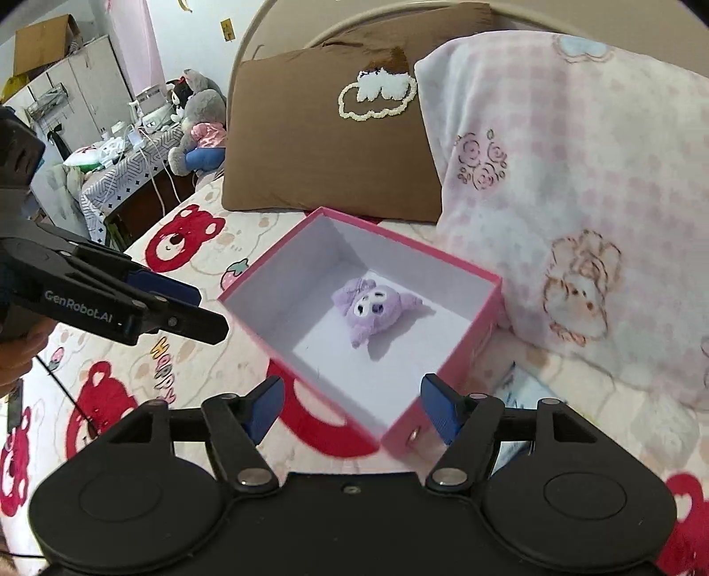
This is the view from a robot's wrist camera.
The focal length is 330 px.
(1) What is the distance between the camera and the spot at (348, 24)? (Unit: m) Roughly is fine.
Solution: Roughly 0.45 m from the viewpoint.
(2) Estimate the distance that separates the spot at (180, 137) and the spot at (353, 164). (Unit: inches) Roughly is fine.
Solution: Somewhere around 41 in.
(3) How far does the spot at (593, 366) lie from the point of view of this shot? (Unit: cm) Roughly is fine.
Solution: It's roughly 32 cm from the lens.
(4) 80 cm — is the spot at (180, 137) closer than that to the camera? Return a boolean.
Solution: False
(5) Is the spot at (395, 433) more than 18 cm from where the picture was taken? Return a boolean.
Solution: True
